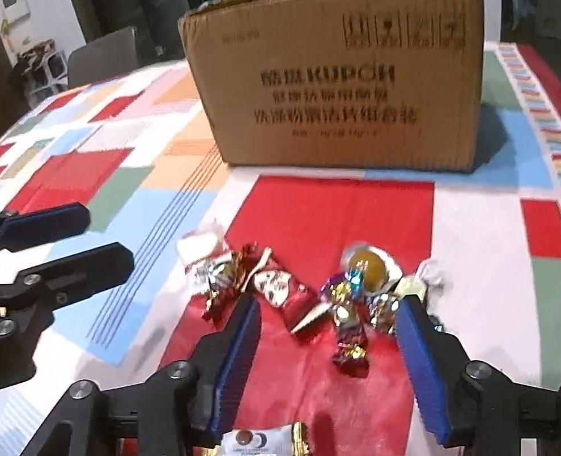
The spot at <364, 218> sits 0.253m from the camera.
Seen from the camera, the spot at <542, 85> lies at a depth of 0.329m.
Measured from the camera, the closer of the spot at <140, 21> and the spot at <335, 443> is the spot at <335, 443>.
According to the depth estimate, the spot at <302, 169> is 0.311m from the camera.
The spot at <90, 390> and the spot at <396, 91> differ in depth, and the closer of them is the spot at <90, 390>.
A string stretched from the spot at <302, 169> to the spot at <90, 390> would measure 0.266m.
